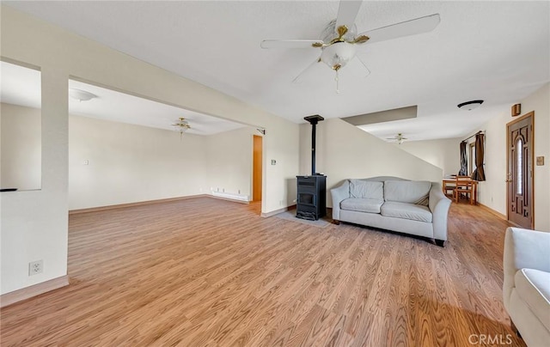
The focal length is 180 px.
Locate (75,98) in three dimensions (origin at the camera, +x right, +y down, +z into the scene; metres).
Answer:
(-3.44, -1.30, 3.15)

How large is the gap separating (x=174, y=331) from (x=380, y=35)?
2.61 metres

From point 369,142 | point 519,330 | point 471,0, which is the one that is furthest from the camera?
point 369,142

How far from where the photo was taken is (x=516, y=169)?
3.46 meters

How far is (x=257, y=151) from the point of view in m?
6.26

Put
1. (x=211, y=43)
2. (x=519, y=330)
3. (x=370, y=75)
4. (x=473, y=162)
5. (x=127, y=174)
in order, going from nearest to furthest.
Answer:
1. (x=519, y=330)
2. (x=211, y=43)
3. (x=370, y=75)
4. (x=127, y=174)
5. (x=473, y=162)

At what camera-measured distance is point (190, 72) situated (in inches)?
95.0

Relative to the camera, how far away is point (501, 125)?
13.1 feet

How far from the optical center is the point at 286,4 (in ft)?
4.57

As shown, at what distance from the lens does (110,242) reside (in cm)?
269

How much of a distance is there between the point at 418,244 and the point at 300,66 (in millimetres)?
3003

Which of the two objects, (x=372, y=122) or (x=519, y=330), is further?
(x=372, y=122)

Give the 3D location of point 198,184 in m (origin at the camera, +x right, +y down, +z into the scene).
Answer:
(-2.87, 0.40, 6.82)

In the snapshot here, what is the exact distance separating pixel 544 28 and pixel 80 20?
4.04m

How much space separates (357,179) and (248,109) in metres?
2.88

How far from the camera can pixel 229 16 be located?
152 centimetres

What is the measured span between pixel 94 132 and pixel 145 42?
4.24 m

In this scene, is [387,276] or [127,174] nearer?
[387,276]

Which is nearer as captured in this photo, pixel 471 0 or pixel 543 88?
pixel 471 0

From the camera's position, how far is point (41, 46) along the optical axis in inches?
62.4

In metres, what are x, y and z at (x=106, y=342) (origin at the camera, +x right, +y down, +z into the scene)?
(-1.07, 1.07, 1.16)

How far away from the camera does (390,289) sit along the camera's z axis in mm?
1707

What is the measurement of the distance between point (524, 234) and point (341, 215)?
95.7 inches
